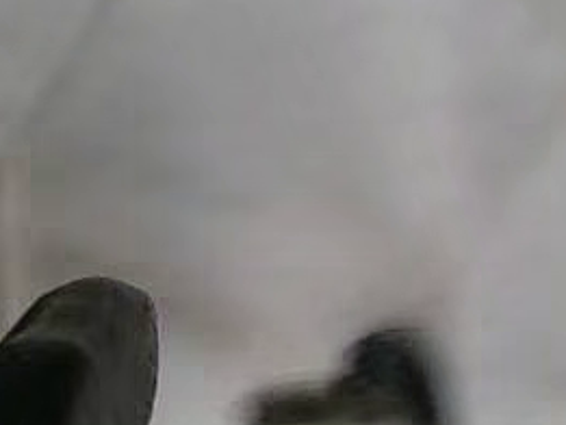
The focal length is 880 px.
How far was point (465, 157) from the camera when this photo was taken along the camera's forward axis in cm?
60.4

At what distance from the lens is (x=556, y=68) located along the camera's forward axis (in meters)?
0.591

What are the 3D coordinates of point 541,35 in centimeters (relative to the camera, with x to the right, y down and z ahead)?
(17.4, -12.0, 59.1)

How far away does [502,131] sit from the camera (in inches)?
23.57

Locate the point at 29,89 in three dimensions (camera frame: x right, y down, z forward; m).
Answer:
(-0.193, -0.094, 0.661)

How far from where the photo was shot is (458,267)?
1.997 feet

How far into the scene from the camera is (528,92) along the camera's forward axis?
1.951 ft

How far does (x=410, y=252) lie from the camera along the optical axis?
0.614m

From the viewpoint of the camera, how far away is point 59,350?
7.5 cm

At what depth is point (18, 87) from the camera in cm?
66.3

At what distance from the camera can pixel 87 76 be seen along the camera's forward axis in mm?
651
